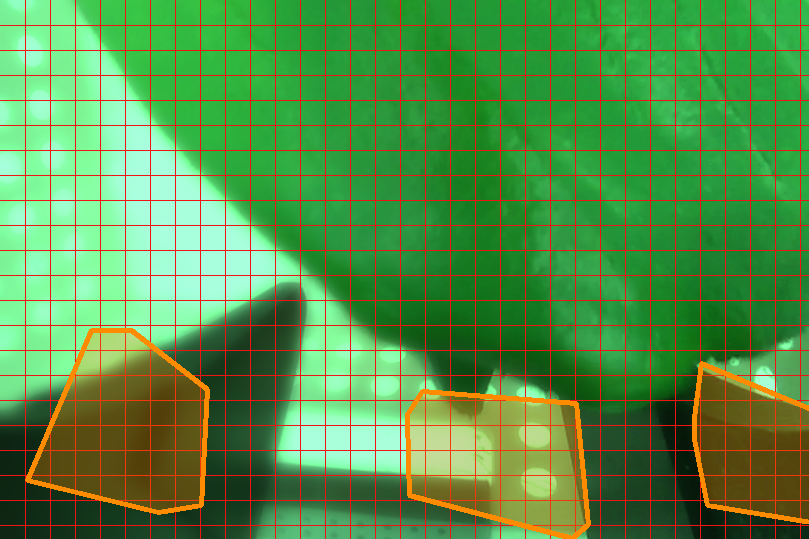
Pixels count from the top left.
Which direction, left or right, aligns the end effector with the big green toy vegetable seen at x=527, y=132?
Right
